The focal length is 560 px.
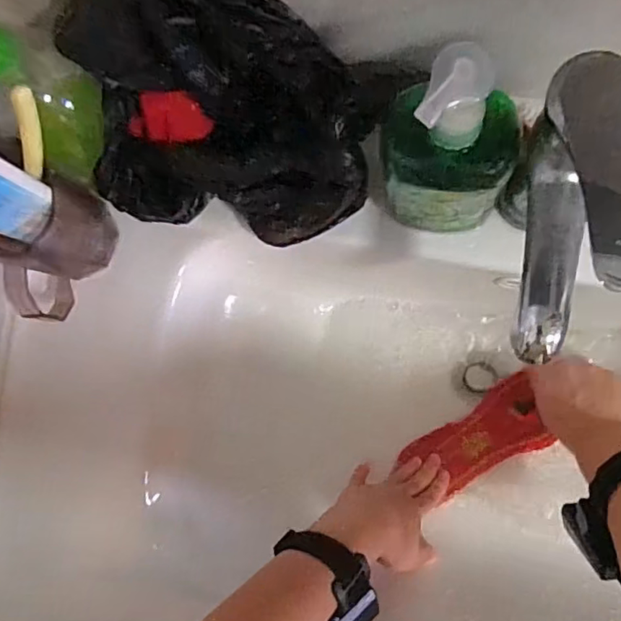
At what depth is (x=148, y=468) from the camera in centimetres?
48.0

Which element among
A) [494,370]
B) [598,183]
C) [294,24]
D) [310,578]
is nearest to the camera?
[598,183]

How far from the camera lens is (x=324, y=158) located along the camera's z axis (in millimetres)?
424

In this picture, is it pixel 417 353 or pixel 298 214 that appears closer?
pixel 298 214

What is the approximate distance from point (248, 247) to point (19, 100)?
0.195 m

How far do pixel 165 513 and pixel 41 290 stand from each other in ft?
0.697

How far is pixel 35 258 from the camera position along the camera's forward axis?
0.410 meters

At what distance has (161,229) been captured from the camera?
1.583 feet

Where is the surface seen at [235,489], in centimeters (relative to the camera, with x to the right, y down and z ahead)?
(-6.7, 16.6, 50.1)

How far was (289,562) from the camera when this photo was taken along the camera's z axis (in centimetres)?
35.4

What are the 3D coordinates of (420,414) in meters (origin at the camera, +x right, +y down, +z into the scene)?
(0.114, 0.108, 0.553)

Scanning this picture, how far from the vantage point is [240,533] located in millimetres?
496

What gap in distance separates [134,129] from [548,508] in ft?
1.588

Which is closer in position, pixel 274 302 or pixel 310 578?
pixel 310 578

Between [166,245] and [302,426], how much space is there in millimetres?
199

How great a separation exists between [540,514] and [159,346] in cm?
38.8

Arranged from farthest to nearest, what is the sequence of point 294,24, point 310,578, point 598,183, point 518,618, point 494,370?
point 494,370 > point 518,618 > point 294,24 > point 310,578 > point 598,183

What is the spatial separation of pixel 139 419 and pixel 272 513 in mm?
147

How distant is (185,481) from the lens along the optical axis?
490 mm

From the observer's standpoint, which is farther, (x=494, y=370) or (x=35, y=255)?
(x=494, y=370)

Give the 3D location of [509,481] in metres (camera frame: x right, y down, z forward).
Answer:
(0.201, 0.172, 0.525)

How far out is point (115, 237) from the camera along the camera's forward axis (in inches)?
19.35

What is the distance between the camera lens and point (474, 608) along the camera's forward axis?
0.449m
